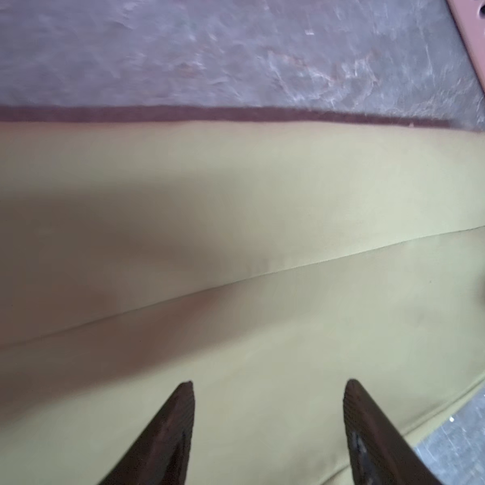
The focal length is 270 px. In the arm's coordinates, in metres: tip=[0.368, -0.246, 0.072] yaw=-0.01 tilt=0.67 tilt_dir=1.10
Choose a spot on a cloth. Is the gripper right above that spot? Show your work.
Cloth: at (264, 261)
Where the gripper would land: (236, 354)
Gap right in the image: about 0.015 m
Gap up in the image: about 0.045 m
Image right, in the arm's axes = (cos(yaw), sin(yaw)) = (cos(-0.01), sin(-0.01)) = (1.000, -0.010)
Image up, in the arm's axes = (-sin(yaw), cos(yaw)) = (0.010, 1.000)
Move = gap right * image right + gap up * image up = 0.015 * (1.000, -0.010) + 0.045 * (0.010, 1.000) = (0.015, 0.045) m
Target = tip + move = (0.368, -0.246) + (0.015, 0.045) = (0.383, -0.201) m
Distance to move = sqrt(0.015^2 + 0.045^2) = 0.047 m
Lined up (within 0.02 m)? 0.047 >= 0.02, so no
